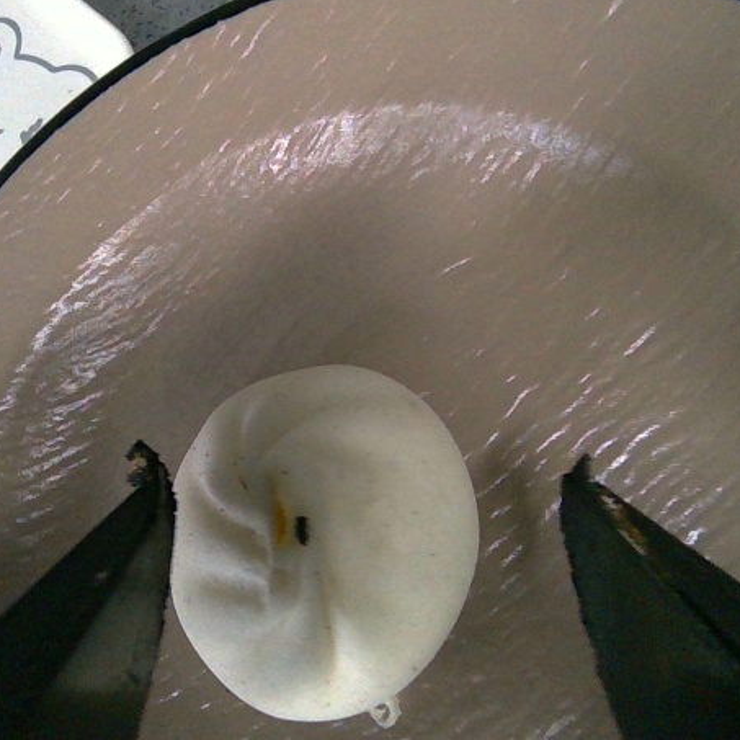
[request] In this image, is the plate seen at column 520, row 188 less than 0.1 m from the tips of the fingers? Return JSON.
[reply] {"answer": true}
